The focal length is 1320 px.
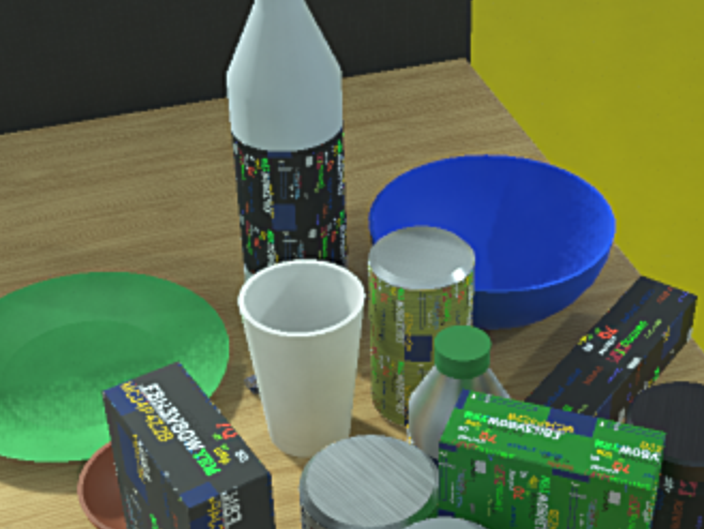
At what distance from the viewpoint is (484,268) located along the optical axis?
3.302ft

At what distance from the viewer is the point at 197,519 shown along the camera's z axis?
58.2 centimetres

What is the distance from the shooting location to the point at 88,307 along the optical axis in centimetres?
97.3

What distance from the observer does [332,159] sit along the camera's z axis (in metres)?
0.892

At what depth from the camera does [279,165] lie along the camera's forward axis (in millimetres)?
877

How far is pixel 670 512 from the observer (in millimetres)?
707

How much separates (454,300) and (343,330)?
0.241 feet

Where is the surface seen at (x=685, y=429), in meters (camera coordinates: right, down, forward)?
(0.179, 0.088, 0.709)

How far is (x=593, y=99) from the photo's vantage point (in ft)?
9.366

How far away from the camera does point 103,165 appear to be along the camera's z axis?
1.150 m

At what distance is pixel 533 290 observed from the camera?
881 mm

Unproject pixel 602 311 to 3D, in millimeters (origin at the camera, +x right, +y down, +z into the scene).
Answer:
(183, 34, 967)

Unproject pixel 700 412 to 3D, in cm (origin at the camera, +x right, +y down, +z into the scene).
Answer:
(19.0, 8.0, 71.9)
